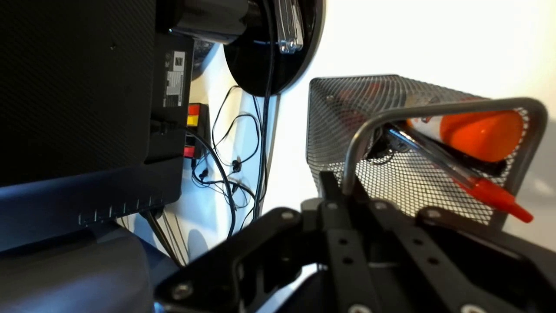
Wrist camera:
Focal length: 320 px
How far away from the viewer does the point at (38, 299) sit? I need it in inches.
17.1in
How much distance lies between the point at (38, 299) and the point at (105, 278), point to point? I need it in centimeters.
8.5cm
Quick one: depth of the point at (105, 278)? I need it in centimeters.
49.7cm
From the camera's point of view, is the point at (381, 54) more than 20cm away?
yep
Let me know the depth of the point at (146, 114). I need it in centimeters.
36.4cm
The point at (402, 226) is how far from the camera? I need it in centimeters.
10.7cm
